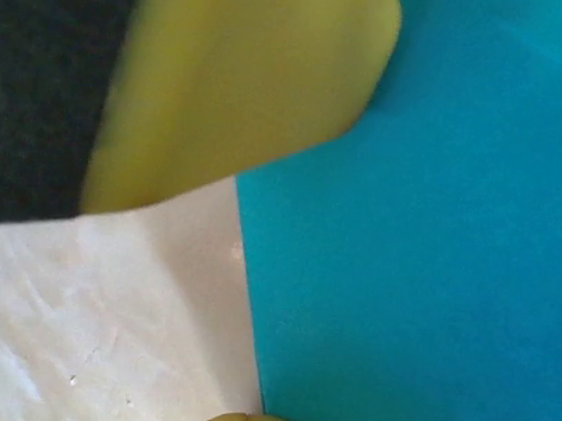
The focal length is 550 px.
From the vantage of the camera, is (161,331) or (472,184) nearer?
(472,184)

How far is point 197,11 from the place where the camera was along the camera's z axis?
0.129ft

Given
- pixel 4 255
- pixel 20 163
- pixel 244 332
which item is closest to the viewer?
pixel 20 163

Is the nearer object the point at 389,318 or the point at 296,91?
the point at 296,91

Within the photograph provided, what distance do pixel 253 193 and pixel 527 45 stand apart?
4.1 centimetres

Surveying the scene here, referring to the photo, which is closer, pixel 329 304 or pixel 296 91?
pixel 296 91

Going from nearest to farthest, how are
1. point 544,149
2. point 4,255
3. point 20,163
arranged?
point 20,163, point 544,149, point 4,255

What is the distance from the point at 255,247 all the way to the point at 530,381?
42 mm

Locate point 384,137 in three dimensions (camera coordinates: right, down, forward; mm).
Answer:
(13, -9, 72)

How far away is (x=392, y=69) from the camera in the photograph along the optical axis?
0.231 ft

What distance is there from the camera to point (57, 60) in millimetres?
37

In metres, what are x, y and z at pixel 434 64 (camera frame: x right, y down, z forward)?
(0.018, -0.017, 0.068)

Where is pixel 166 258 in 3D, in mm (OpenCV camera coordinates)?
(-21, 9, 97)

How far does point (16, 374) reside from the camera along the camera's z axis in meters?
0.13

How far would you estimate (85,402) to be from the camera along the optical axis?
0.375 ft

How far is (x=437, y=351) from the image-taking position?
0.07m

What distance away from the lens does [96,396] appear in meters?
0.11

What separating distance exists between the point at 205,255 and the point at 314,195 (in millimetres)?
24

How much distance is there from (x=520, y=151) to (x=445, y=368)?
29 millimetres

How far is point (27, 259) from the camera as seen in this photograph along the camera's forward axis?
118 mm

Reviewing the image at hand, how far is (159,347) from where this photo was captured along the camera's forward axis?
0.331ft

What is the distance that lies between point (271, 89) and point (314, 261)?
37 millimetres
